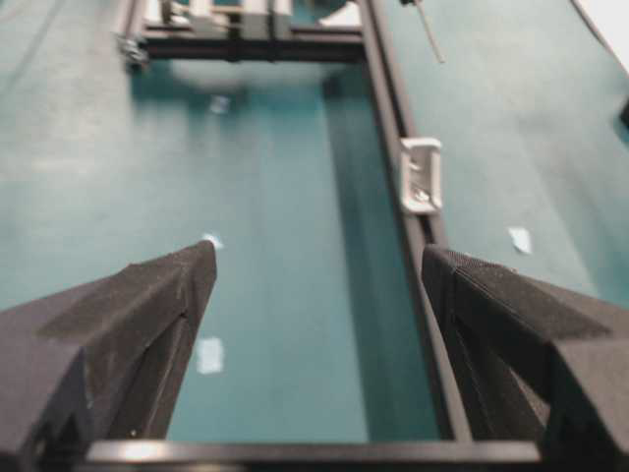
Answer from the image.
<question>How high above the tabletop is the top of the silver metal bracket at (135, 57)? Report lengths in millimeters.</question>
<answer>about 27 mm</answer>
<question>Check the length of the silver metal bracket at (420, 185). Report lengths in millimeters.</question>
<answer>about 39 mm</answer>
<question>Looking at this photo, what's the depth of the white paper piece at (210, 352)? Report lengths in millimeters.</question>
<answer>about 301 mm</answer>
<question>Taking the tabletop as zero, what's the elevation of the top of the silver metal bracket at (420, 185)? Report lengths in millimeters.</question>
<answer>about 63 mm</answer>
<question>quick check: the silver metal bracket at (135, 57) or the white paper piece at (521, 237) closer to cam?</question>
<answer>the white paper piece</answer>
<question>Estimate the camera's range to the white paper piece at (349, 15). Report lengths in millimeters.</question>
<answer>about 457 mm</answer>
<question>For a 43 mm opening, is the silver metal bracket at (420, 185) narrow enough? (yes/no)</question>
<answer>yes</answer>
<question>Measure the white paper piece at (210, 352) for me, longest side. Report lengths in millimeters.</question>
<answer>about 19 mm</answer>
